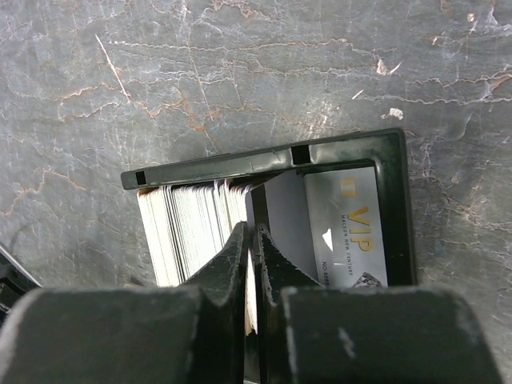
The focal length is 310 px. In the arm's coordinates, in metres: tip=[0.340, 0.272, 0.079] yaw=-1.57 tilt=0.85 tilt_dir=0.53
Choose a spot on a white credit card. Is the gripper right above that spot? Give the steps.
White credit card: at (342, 196)
Going straight down, the gripper lands at: (276, 216)
Gap right in the image: about 0.028 m
Gap up in the image: about 0.008 m
Image right, in the arm's axes = (cos(yaw), sin(yaw)) = (cos(-1.57), sin(-1.57)) = (0.001, -1.000)
Image up, in the arm's axes = (-sin(yaw), cos(yaw)) = (1.000, 0.001)
Move = gap right * image right + gap up * image up = 0.028 * (0.001, -1.000) + 0.008 * (1.000, 0.001) = (0.008, -0.028) m
New position = tip + move = (0.340, 0.272) + (0.008, -0.028) = (0.348, 0.244) m
Length of the move = sqrt(0.008^2 + (-0.028)^2) = 0.029 m
Lined up (within 0.02 m)? 0.029 >= 0.02, so no
